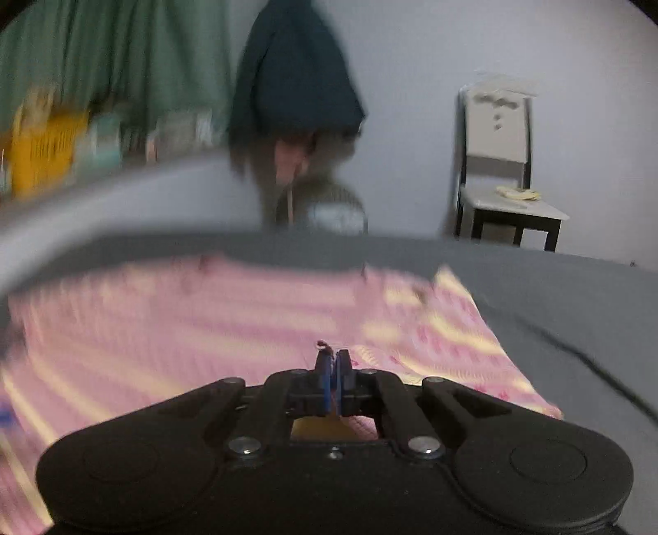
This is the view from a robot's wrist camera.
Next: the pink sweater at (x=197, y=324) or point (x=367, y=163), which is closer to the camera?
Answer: The pink sweater at (x=197, y=324) sits closer.
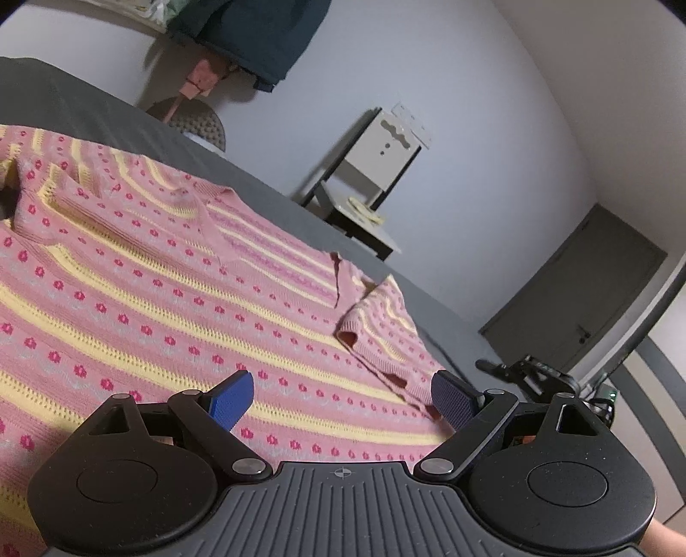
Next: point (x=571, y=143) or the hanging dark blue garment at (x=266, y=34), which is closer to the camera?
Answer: The hanging dark blue garment at (x=266, y=34) sits closer.
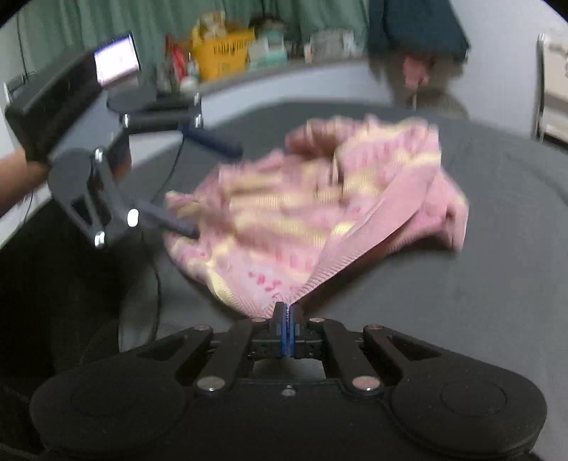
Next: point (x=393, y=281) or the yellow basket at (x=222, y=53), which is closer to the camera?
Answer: Point (x=393, y=281) sits closer.
